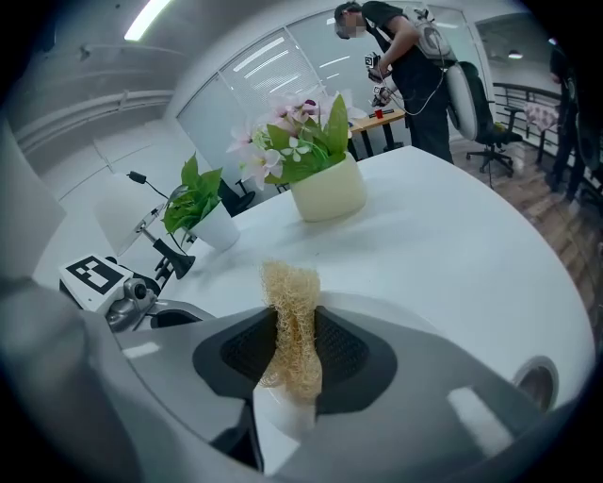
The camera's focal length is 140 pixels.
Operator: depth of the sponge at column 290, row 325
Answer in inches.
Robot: Approximately 3.8 inches.
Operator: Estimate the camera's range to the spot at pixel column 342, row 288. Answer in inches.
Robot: Approximately 5.4 inches.
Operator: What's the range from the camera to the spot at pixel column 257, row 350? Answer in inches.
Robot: Approximately 2.9 inches.
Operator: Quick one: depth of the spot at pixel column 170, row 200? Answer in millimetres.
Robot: Approximately 249 millimetres.
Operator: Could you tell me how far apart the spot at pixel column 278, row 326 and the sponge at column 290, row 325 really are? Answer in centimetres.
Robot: Approximately 1.0 centimetres.
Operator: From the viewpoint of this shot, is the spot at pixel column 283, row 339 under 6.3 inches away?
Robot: Yes.
